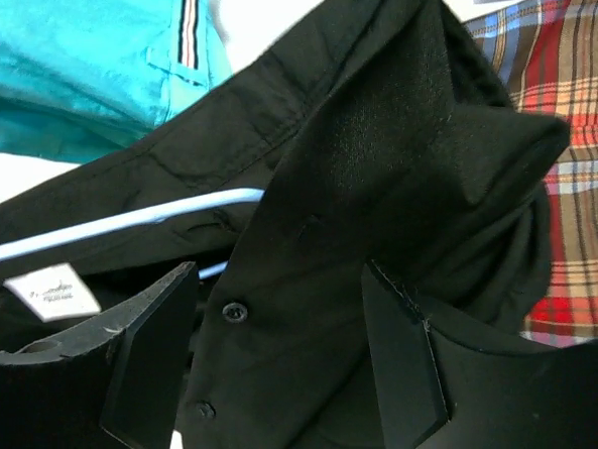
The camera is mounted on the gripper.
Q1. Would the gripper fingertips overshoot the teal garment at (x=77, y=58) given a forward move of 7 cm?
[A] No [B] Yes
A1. A

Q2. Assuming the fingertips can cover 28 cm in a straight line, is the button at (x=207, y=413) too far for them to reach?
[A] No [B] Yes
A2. A

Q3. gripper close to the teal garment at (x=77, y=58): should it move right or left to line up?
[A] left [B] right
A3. A

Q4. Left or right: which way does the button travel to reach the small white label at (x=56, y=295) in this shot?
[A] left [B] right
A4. A

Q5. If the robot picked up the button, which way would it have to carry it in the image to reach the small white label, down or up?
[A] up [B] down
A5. A

